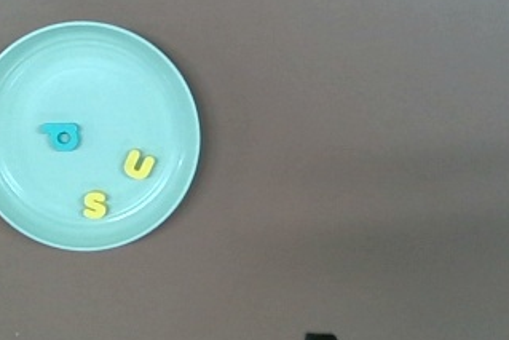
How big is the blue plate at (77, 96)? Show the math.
True size ≈ 19.8 cm
Opposite edges: (2, 55), (165, 217)
Apparent size = sqrt((165 - 2)^2 + (217 - 55)^2) = 230 px
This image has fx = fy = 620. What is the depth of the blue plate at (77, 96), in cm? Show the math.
Distance = focal length * true size / apparent size = 620 * 19.8 / 230 = 53.4 cm
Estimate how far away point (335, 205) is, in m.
0.566
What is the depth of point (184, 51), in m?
0.545
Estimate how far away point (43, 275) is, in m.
0.573
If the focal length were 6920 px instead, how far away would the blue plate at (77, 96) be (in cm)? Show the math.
Distance = focal length * true size / apparent size = 6920 * 19.8 / 230 = 595.7 cm
